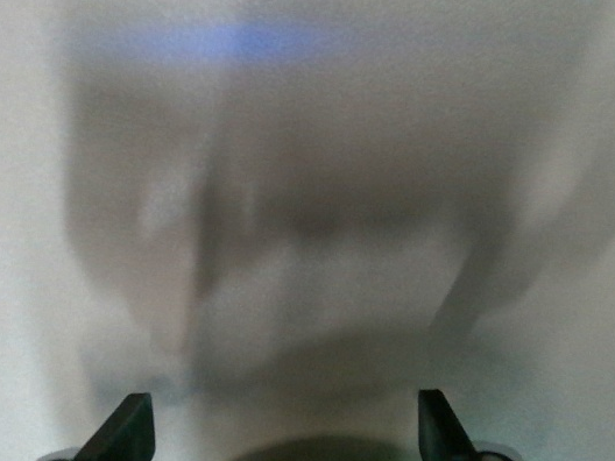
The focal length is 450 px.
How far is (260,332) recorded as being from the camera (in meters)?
0.149

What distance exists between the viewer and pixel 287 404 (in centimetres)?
16.7

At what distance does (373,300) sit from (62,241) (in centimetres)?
9.5

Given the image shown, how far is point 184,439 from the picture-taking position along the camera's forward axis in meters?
0.178

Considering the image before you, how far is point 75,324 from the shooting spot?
147 millimetres

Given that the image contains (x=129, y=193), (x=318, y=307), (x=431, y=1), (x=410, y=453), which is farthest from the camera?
(x=410, y=453)

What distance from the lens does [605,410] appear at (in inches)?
6.82

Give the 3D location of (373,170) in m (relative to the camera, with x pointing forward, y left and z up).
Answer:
(0.121, -0.018, 0.016)

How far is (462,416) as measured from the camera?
17.2 cm

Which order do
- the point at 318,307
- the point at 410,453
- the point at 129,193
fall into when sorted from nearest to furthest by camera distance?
1. the point at 129,193
2. the point at 318,307
3. the point at 410,453

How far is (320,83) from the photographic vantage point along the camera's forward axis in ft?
0.358

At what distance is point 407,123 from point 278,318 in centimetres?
7.3

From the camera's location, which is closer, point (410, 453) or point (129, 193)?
point (129, 193)

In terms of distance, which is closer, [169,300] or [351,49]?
[351,49]

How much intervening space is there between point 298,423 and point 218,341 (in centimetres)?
5.1

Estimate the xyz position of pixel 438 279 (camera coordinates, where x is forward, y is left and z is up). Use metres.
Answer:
(0.140, -0.041, -0.015)

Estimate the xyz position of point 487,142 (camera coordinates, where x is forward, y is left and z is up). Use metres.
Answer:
(0.117, -0.047, 0.023)

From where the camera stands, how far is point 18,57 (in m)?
0.105

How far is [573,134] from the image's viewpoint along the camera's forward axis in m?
0.116

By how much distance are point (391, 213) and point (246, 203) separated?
4.1 cm

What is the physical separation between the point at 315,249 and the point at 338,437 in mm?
89

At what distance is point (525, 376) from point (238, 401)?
10.6 centimetres

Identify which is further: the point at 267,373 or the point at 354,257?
the point at 267,373
